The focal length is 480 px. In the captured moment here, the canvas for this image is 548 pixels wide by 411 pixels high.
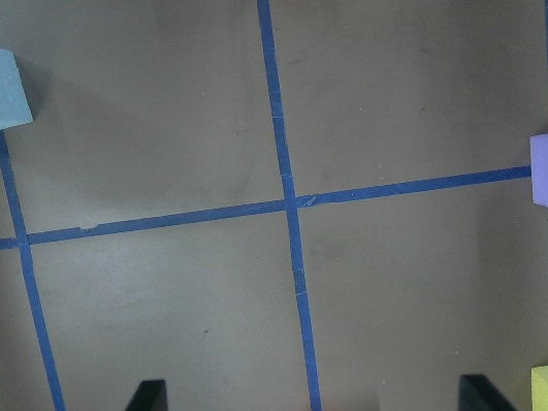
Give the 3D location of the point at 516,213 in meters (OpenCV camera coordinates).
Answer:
(0.213, 0.007, 0.422)

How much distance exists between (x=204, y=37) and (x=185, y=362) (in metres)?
0.291

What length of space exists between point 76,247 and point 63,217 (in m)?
0.029

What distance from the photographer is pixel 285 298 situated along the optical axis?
436mm

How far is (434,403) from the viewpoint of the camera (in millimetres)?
452

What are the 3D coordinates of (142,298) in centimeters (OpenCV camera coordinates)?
(-12.0, 8.5, 43.7)

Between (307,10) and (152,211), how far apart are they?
0.703 feet

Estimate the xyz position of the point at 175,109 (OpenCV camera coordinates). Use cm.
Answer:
(-8.3, -8.1, 41.0)

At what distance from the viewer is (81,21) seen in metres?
0.400

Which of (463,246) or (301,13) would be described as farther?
(463,246)

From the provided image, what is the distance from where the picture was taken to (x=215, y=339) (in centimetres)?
44.3

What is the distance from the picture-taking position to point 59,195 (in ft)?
1.386

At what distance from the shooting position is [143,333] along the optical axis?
0.442m

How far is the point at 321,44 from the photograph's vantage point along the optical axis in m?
0.401

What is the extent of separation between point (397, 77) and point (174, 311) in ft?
0.931

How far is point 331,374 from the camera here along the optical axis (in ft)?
1.469

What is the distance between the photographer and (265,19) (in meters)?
0.398

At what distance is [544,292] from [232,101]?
327mm

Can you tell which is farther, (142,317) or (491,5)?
(142,317)

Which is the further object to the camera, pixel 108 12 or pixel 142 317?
pixel 142 317

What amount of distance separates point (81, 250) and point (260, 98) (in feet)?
0.686
